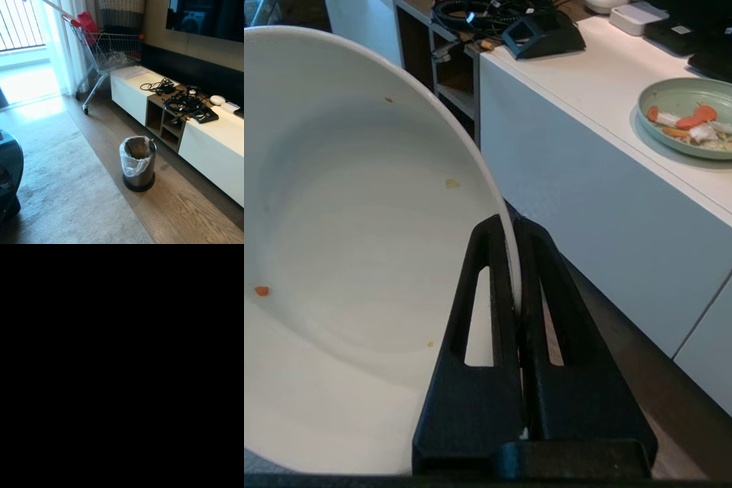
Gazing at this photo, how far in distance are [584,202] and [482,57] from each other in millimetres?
340

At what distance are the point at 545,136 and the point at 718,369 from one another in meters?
0.46

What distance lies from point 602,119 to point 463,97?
416 mm

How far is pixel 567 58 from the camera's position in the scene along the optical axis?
82.0 cm

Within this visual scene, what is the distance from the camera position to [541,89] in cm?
75.3

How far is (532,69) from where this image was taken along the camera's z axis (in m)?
0.79

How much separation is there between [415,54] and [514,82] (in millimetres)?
502

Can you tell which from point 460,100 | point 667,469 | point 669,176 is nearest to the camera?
point 669,176

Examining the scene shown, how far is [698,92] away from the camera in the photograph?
716 mm

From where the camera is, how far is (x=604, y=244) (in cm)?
76.8

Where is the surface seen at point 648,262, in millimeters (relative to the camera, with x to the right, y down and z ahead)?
(251, 30, 693)

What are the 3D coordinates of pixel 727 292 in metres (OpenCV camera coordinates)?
(0.316, 0.065, 0.588)

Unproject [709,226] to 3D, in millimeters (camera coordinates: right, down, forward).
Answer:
(283, -23, 568)

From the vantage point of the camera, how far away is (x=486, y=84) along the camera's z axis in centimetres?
86.4

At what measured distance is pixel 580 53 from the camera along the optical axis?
2.742 feet

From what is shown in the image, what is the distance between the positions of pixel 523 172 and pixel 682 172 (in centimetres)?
34.7

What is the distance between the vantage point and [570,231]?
84.3 centimetres

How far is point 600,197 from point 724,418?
468mm

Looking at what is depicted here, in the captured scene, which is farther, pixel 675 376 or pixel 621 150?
pixel 675 376

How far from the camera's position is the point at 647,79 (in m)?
0.77

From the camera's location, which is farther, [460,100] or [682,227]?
[460,100]

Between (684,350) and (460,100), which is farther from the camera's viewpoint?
(460,100)

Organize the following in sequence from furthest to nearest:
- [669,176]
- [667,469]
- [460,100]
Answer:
[460,100] > [667,469] > [669,176]
